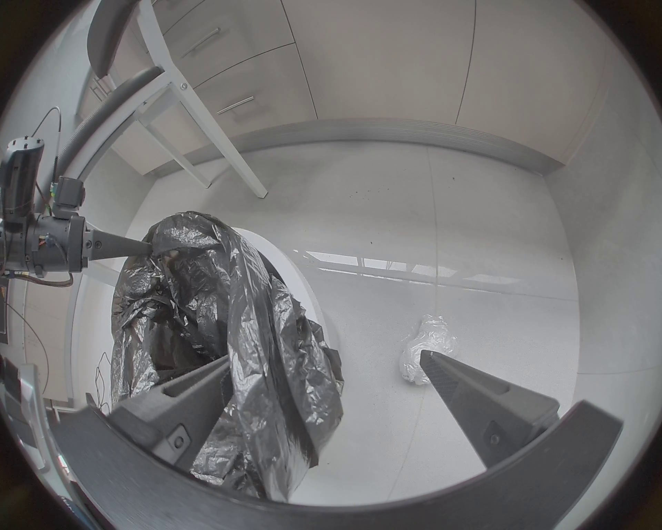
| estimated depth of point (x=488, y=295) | 291 millimeters. |
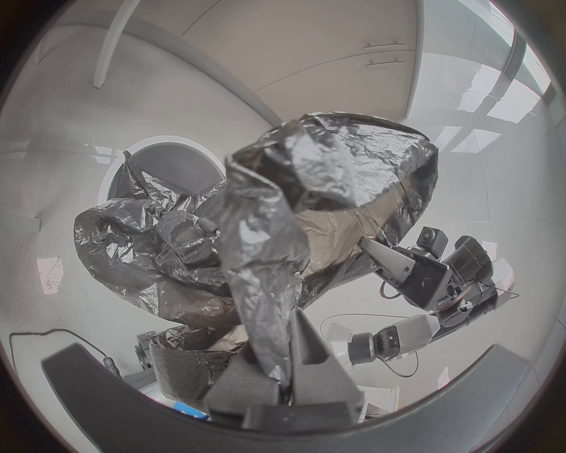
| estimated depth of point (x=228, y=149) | 574 millimeters. |
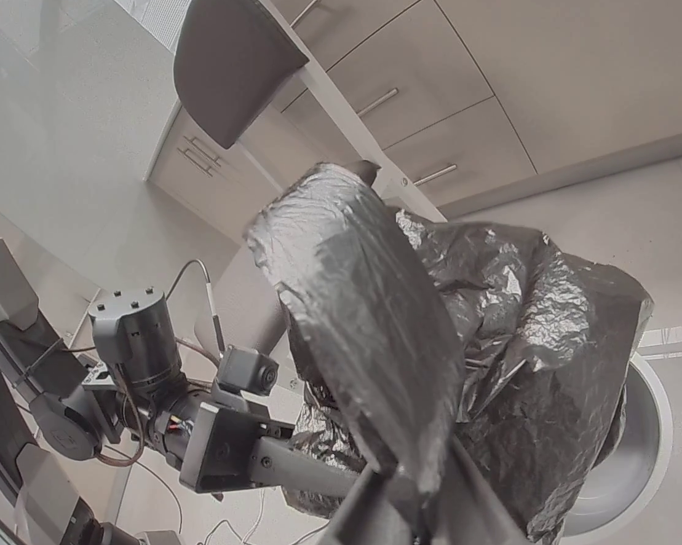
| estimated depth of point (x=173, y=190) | 1245 millimeters. |
